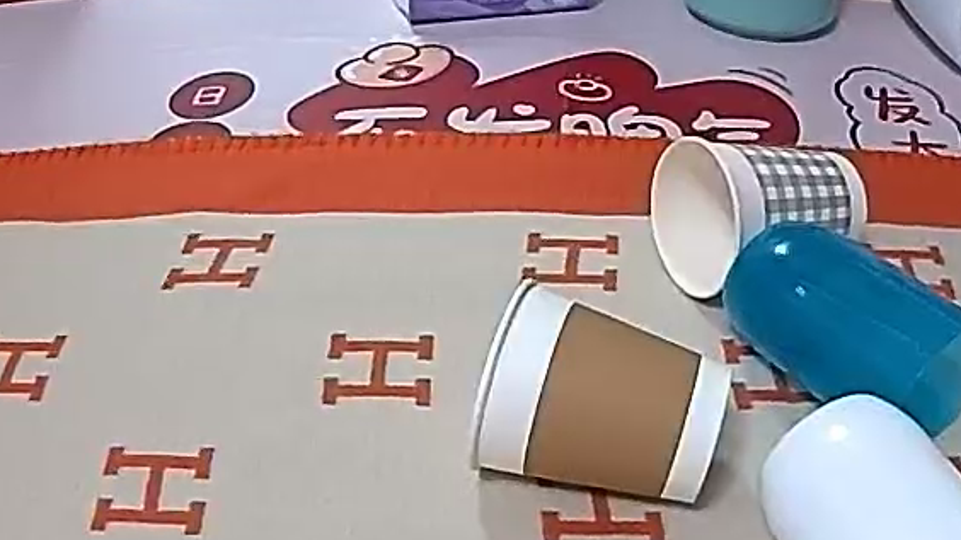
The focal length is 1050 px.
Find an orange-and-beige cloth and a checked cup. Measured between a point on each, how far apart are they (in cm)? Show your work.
Orange-and-beige cloth: at (155, 319), depth ~ 47.2 cm
Checked cup: at (752, 208), depth ~ 44.1 cm
Offset in the image plane ~ 27.3 cm
Depth offset = 47.2 - 44.1 = 3.1 cm
Total distance = sqrt(offset in the image plane**2 + depth offset**2) = sqrt(27.3**2 + 3.1**2) = 27.5 cm
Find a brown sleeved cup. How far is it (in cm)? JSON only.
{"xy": [607, 404], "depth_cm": 36.1}
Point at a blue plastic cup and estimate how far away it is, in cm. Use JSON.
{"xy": [863, 327], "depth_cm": 38.9}
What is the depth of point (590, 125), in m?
0.604
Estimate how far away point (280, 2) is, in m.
0.753
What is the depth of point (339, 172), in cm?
56.2
